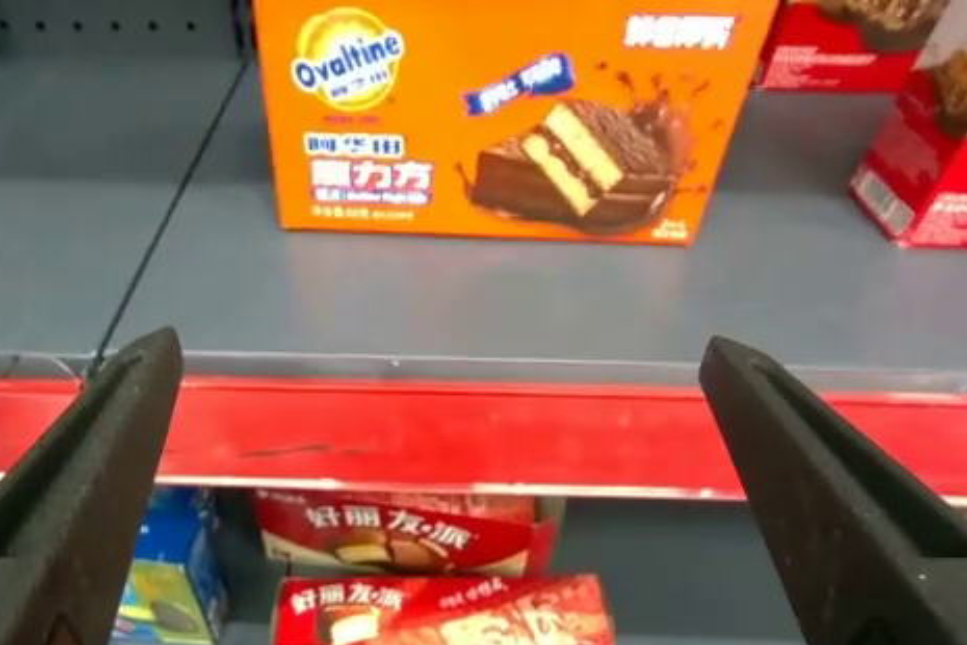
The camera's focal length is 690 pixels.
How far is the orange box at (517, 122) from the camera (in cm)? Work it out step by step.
True size ≈ 17.8 cm
Edge pixels: (267, 122), (735, 122)
Apparent size = 735 − 267 = 468 px
Depth = focal length × true size / apparent size = 690 × 17.8 / 468 = 26.2 cm
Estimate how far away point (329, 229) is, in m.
0.301
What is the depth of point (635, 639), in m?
0.583
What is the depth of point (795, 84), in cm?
41.0
